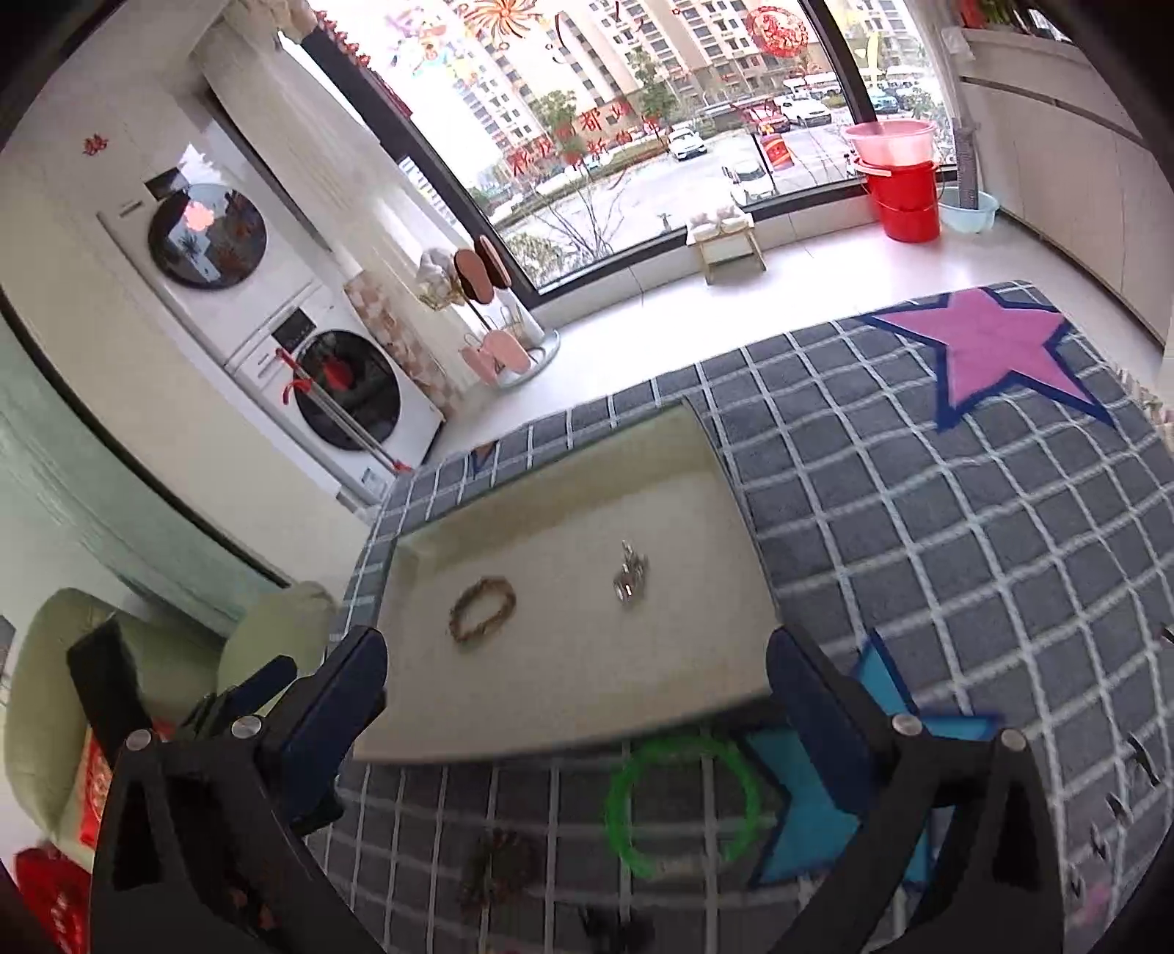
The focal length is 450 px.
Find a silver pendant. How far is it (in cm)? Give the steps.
Position in the image: (629, 577)
Edges: (624, 604), (636, 552)
Span in the image = sqrt((636 - 624)^2 + (604 - 552)^2) = 53 px
Actual span: about 3.4 cm
Depth = focal length * actual span / span in the image = 450 * 3.4 / 53 = 28.9 cm
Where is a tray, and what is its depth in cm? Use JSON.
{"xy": [558, 727], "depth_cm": 23.8}
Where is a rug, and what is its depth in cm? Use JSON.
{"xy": [918, 551], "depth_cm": 18.9}
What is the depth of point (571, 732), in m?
0.23
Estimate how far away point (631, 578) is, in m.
0.27
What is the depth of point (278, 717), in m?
0.07
